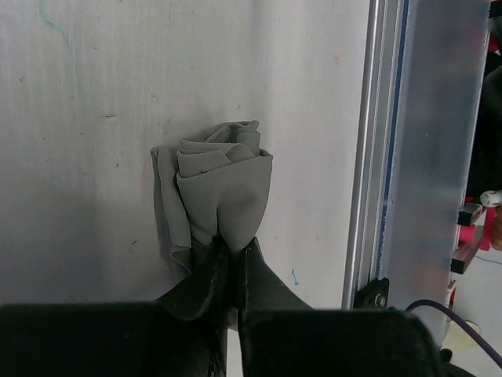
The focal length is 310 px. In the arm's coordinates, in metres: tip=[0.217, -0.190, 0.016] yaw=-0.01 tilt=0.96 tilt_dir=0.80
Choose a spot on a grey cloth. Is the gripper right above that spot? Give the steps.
Grey cloth: pixel (212, 188)
Going straight down, the gripper lands at: (220, 234)
Gap right in the image ~ -0.025 m
Gap up in the image ~ 0.032 m
Image right, in the arm's axes = (cos(yaw), sin(yaw)) = (cos(-0.01), sin(-0.01)) = (1.000, -0.010)
Image up, in the arm's axes = (-sin(yaw), cos(yaw)) = (0.010, 1.000)
Move = gap right * image right + gap up * image up = -0.025 * (1.000, -0.010) + 0.032 * (0.010, 1.000) = (-0.025, 0.032) m
New position = tip + move = (0.217, -0.190) + (-0.025, 0.032) = (0.192, -0.158) m
Length of the move = sqrt((-0.025)**2 + 0.032**2) = 0.041 m
Lined up (within 0.02 m)? 0.041 >= 0.02, so no
